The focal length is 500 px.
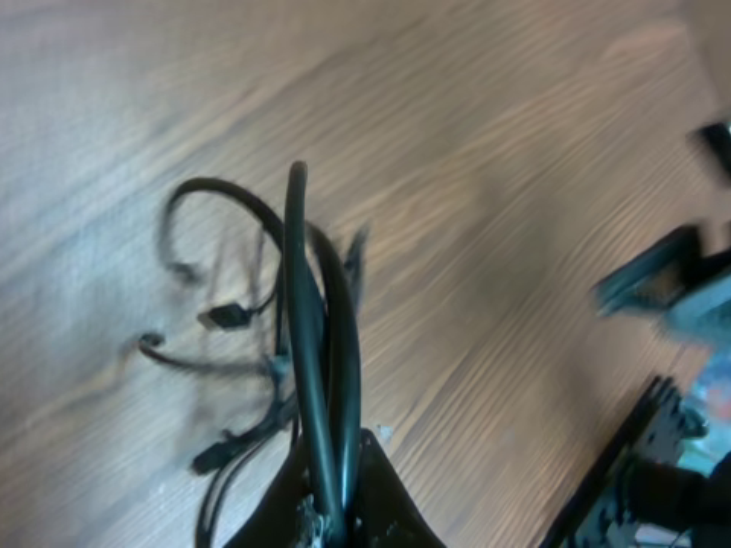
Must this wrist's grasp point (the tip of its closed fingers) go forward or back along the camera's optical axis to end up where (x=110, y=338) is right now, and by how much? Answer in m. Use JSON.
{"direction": "forward", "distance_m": 0.205}

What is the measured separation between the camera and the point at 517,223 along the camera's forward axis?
506mm

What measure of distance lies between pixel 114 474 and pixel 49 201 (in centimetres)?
17.1

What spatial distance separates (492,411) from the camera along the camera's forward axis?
0.46 metres

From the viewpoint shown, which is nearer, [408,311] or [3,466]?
[3,466]

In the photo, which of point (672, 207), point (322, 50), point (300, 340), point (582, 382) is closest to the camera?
point (300, 340)

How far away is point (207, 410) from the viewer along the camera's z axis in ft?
1.07

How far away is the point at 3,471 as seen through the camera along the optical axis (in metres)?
0.27

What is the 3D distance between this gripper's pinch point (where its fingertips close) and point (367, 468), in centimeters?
2.2

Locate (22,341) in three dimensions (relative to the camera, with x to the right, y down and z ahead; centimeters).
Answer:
(-19.8, 3.9, 27.5)

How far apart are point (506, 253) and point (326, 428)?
1.456 feet

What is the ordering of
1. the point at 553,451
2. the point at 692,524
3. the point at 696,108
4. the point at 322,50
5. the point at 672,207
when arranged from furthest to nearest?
1. the point at 696,108
2. the point at 672,207
3. the point at 553,451
4. the point at 692,524
5. the point at 322,50

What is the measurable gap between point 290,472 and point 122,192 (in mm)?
292

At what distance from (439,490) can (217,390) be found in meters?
0.22

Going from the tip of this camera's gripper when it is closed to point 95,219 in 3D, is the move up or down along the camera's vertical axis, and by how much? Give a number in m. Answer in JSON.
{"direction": "up", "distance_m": 0.068}

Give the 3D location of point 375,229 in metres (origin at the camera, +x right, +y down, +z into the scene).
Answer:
(0.008, -0.037, 0.413)

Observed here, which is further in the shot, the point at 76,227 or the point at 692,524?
the point at 692,524

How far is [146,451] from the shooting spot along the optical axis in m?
0.30

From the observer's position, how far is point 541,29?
55.7cm

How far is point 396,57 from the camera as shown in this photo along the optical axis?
0.44 metres

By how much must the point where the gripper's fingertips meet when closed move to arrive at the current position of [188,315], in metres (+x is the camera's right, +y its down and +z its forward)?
(-0.114, -0.006, 0.231)

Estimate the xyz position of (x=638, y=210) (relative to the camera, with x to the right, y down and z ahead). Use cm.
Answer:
(33.9, -7.9, 62.5)

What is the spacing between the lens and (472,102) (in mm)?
489

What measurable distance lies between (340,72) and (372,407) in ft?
0.90

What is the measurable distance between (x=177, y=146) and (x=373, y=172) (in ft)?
0.52

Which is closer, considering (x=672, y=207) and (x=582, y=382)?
(x=582, y=382)

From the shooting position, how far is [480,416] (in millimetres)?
456
